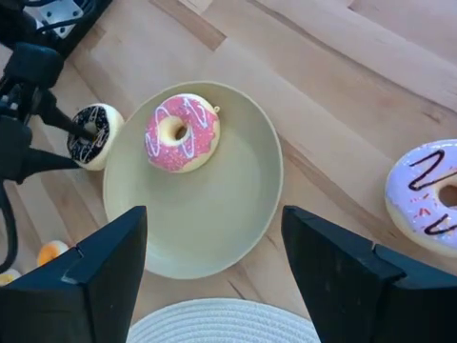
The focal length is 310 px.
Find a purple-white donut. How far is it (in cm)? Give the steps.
Location: (449, 194)
Opposite edges: (441, 140), (441, 253)
Size in the image = 253 − 140 = 113 px
True size ≈ 7.9 cm
Depth = focal length × true size ÷ size in the image = 310 × 7.9 ÷ 113 = 21.7 cm
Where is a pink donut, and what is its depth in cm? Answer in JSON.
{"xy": [180, 131], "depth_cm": 32.6}
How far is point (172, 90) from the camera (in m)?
0.340
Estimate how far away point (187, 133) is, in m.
0.309
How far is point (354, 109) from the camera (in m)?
0.274
